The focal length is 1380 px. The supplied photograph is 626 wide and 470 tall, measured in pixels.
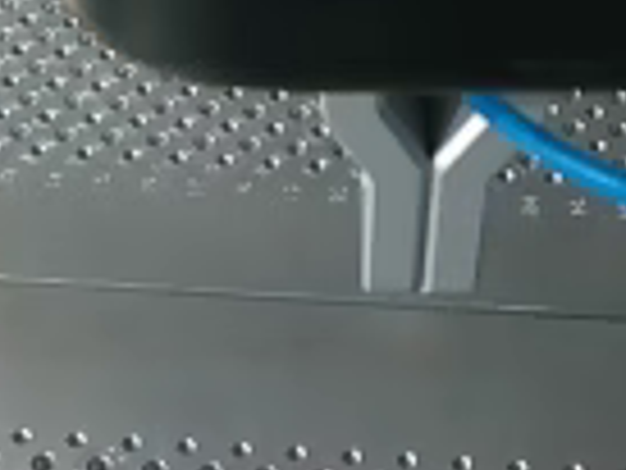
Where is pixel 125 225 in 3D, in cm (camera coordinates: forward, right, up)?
(56.5, -7.6, 0.4)

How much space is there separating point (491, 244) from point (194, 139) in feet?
0.444

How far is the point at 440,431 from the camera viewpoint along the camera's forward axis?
19.94 inches

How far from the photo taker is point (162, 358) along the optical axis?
0.525 m

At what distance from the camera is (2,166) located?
0.584 meters

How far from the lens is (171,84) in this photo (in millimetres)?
616

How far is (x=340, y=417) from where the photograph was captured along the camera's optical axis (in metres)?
0.510

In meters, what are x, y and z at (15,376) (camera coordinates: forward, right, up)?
(0.519, -0.111, -0.053)

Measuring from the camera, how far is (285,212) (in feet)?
1.873

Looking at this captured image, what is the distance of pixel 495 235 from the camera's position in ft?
1.852

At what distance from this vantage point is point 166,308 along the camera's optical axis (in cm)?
53.9

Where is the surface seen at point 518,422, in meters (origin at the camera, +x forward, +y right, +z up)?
(0.509, 0.075, -0.069)

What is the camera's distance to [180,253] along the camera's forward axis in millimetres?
556
